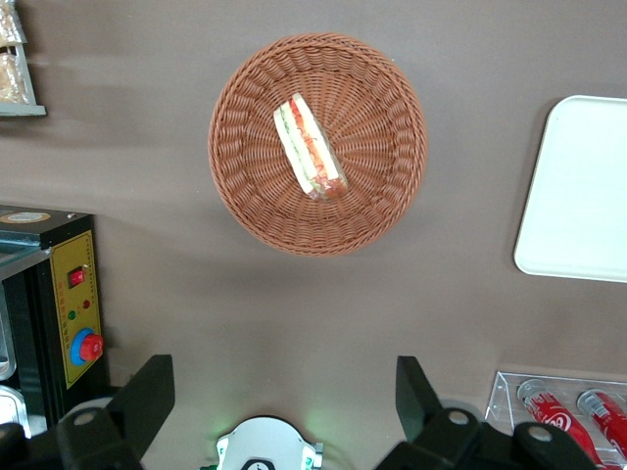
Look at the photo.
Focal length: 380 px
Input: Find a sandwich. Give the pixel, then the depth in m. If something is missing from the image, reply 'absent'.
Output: (309, 147), 0.465 m
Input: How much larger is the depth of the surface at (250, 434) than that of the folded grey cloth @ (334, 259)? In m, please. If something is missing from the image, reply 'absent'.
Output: absent
